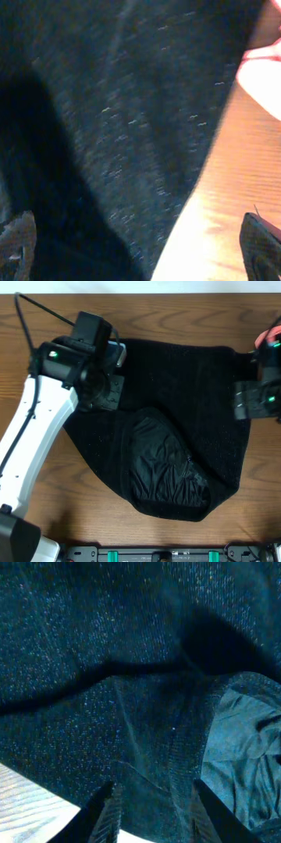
<question>which direction should the robot hand go, and how much, to face the clothes seen at (93, 640) straight on</question>
<answer>left by 5.8 cm, then up by 1.4 cm</answer>
<question>After a 30 cm push forward along its pointing axis, is the end effector still shy of the clothes seen at (93, 640)?</question>
<answer>no</answer>
